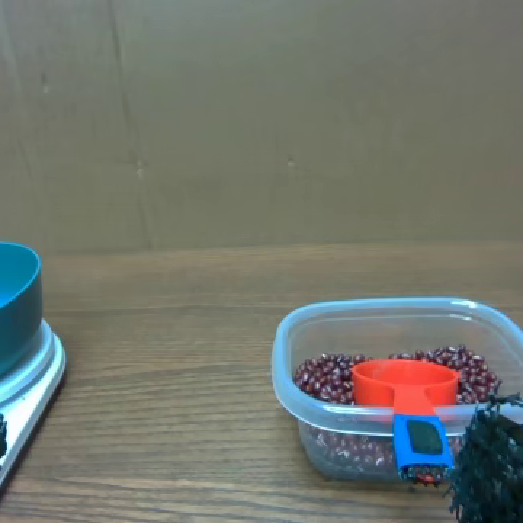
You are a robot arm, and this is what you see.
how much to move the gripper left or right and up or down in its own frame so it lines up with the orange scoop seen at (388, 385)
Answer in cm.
Aligning the claw with the orange scoop seen at (388, 385) in gripper coordinates takes 8.7 cm right and 11.0 cm down.
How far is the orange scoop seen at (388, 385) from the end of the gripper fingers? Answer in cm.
About 20.4 cm from the orange scoop seen at (388, 385).
